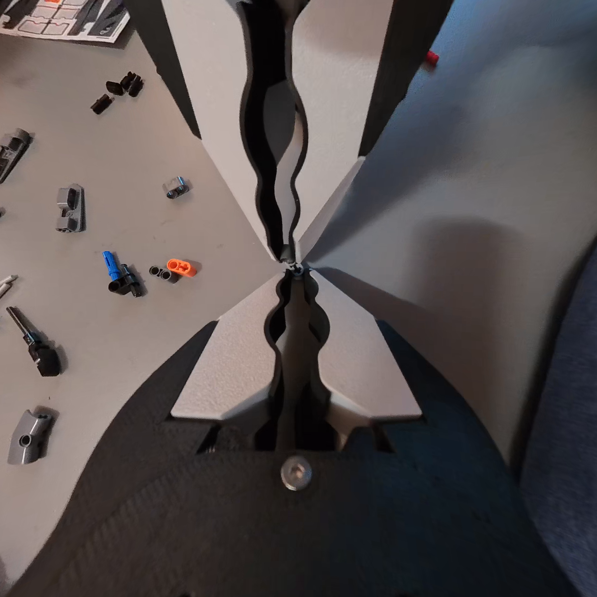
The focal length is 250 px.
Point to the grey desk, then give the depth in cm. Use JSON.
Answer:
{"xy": [135, 339], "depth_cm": 15.2}

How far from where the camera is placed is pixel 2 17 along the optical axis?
223 millimetres

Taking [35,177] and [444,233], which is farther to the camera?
[35,177]

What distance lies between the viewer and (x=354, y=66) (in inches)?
2.74

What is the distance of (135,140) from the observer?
0.607ft

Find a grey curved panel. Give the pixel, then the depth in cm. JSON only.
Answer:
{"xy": [30, 436], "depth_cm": 13.6}

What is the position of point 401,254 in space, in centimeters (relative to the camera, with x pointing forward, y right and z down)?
(15.2, 6.3, -2.7)

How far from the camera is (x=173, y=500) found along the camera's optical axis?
45 millimetres

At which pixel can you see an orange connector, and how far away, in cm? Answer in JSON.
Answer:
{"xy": [181, 267], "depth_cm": 15.4}

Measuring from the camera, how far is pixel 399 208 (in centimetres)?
15.9

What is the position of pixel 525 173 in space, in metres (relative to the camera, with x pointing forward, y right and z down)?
(0.158, 0.143, -0.079)

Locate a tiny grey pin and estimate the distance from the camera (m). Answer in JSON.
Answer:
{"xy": [296, 270], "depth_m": 0.151}

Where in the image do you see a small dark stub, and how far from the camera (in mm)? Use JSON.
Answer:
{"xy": [287, 253], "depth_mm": 134}

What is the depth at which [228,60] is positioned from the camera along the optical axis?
75 millimetres

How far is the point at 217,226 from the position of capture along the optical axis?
165 millimetres

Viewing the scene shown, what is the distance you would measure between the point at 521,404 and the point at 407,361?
10.4 centimetres

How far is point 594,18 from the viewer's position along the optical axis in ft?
0.585

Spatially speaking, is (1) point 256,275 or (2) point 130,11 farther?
(1) point 256,275

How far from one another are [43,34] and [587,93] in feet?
1.388

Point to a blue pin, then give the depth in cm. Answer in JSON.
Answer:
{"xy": [109, 265], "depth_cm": 15.8}

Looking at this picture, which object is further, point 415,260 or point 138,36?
point 138,36

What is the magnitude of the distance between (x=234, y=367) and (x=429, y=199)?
15.6 centimetres

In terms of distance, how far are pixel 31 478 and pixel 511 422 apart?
260 millimetres
